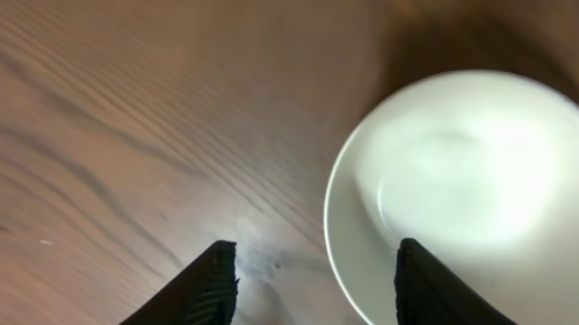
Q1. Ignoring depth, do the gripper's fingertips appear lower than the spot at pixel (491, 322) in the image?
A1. no

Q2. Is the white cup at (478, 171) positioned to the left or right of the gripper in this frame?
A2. right

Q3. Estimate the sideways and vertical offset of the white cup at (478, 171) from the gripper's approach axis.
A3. right by 123 millimetres and down by 75 millimetres

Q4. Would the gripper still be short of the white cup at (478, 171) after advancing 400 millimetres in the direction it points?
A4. no

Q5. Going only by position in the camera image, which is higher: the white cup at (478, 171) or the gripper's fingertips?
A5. the white cup at (478, 171)

